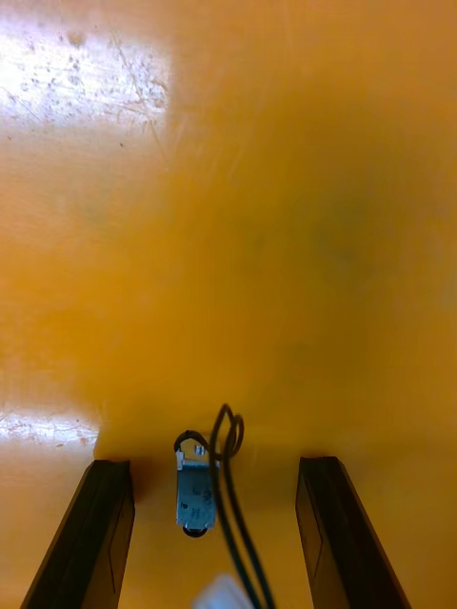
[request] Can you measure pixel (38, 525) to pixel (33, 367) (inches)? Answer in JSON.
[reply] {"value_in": 2.0}
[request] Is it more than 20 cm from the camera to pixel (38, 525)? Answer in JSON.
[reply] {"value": false}
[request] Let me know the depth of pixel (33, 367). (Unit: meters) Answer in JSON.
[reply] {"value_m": 0.089}
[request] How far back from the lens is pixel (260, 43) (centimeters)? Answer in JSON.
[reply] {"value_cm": 7.0}
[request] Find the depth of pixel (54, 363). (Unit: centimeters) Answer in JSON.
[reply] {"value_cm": 8.9}
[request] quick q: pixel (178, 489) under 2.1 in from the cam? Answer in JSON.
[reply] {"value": false}
